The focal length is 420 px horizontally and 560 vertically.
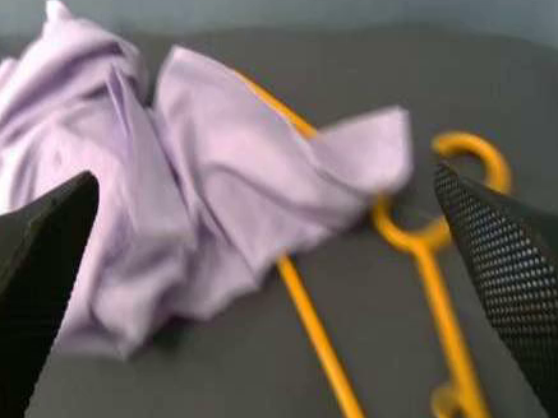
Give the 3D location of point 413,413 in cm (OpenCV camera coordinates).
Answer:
(9.1, 10.5, 30.0)

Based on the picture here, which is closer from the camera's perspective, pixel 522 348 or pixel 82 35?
pixel 522 348

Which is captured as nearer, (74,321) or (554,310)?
(554,310)

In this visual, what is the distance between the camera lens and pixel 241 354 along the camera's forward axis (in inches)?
12.89

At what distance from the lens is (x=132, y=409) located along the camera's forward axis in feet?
1.026

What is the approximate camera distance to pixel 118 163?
1.017ft

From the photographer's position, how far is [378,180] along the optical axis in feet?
1.155

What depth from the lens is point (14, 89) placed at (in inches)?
13.73

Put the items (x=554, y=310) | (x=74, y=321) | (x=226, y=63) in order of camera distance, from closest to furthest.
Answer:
(x=554, y=310)
(x=74, y=321)
(x=226, y=63)

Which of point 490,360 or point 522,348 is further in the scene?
point 490,360

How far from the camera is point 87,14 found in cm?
58.1

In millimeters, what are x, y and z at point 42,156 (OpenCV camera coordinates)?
(-188, -31, 310)

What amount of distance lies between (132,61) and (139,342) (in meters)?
0.203

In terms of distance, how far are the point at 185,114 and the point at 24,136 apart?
0.134m

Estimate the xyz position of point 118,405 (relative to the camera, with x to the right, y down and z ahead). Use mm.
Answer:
(-126, 115, 315)

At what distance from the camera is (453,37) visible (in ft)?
1.637

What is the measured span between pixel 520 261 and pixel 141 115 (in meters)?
0.308

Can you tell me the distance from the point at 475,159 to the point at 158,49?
1.291ft

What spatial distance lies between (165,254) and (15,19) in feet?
1.656

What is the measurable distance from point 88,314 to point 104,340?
1.17 inches

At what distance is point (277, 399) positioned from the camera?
310mm

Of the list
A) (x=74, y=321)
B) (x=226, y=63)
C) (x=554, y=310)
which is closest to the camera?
(x=554, y=310)

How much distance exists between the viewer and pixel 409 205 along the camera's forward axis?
0.378 meters
